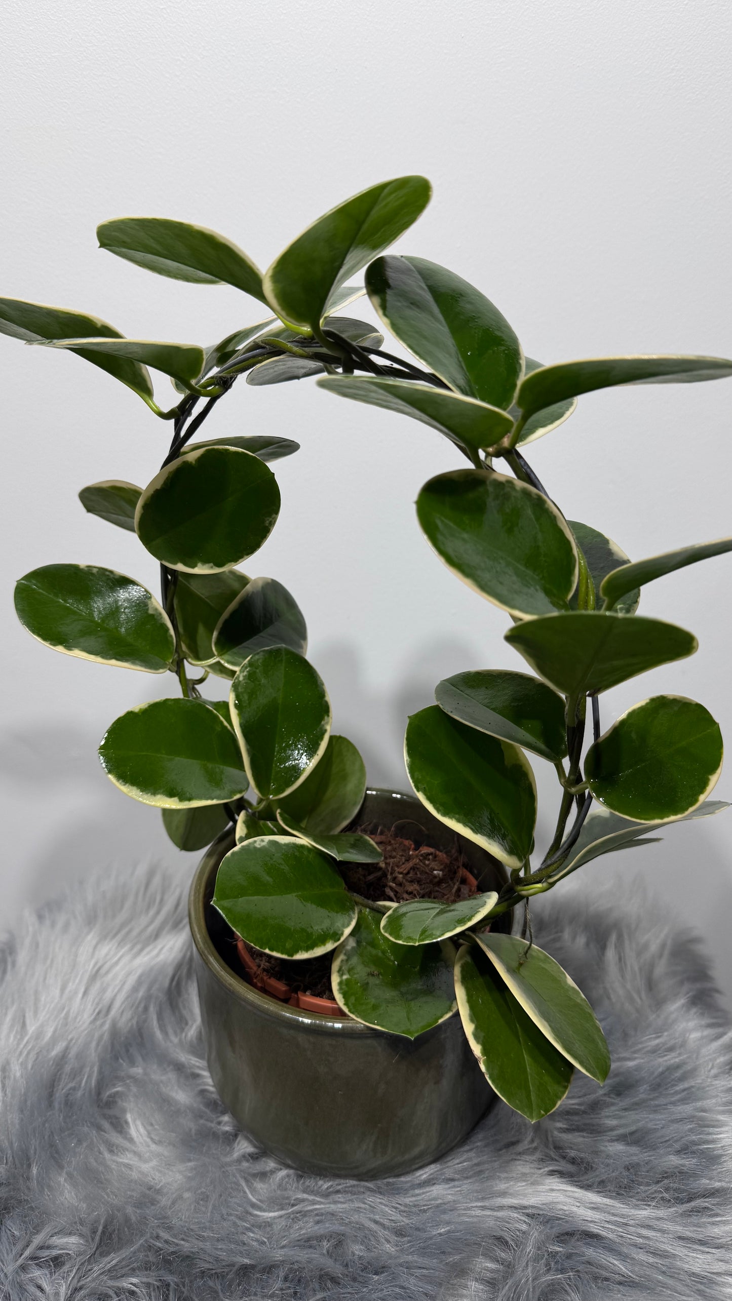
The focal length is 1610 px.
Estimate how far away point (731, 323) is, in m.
0.865
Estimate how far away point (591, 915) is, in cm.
85.7
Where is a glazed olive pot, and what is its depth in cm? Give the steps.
Position in the image: (335, 1058)
Opposite edges: (231, 831), (377, 1178)
Apparent size = √((377 - 231)² + (1178 - 831)²) = 376 px
Real size ≈ 16.0 cm
Depth = focal length · real size / apparent size = 1610 · 16.0 / 376 = 68.5 cm
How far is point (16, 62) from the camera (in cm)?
83.2
